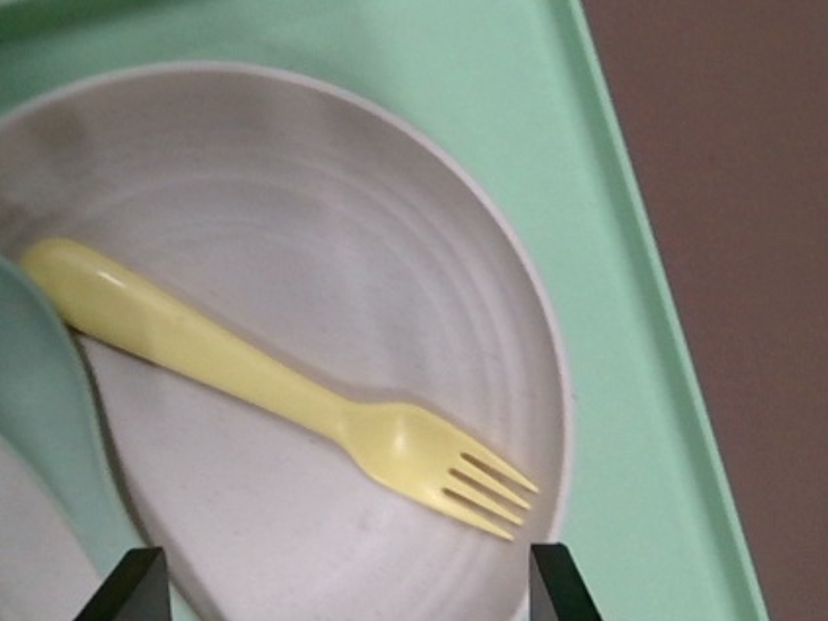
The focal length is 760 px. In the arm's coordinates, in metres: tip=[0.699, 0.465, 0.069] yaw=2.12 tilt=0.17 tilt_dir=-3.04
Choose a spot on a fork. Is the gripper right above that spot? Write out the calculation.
Fork: pixel (412, 449)
Where the gripper would land: (348, 524)
Offset right in the picture ≈ 0.018 m
Offset up in the picture ≈ 0.023 m
Picture right, in the arm's axes = (cos(yaw), sin(yaw)) = (cos(2.12), sin(2.12)) = (-0.522, 0.853)
Picture up, in the arm's axes = (-sin(yaw), cos(yaw)) = (-0.853, -0.522)
Move = offset right × picture right + offset up × picture up = 0.018 × (-0.522, 0.853) + 0.023 × (-0.853, -0.522) = (-0.029, 0.003) m
New position = tip + move = (0.699, 0.465) + (-0.029, 0.003) = (0.670, 0.468) m
Distance to move = √((-0.029)² + 0.003²) = 0.029 m
Lined up (within 0.02 m)? 0.029 ≥ 0.02, so no
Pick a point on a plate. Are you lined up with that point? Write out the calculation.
Plate: pixel (269, 194)
Where the gripper would land: (348, 524)
Offset right in the picture ≈ -0.023 m
Offset up in the picture ≈ 0.097 m
Picture right, in the arm's axes = (cos(yaw), sin(yaw)) = (cos(2.12), sin(2.12)) = (-0.522, 0.853)
Picture up, in the arm's axes = (-sin(yaw), cos(yaw)) = (-0.853, -0.522)
Move = offset right × picture right + offset up × picture up = -0.023 × (-0.522, 0.853) + 0.097 × (-0.853, -0.522) = (-0.071, -0.070) m
New position = tip + move = (0.699, 0.465) + (-0.071, -0.070) = (0.628, 0.395) m
Distance to move = √((-0.071)² + (-0.070)²) = 0.100 m
Lined up (within 0.02 m)? 0.100 ≥ 0.02, so no
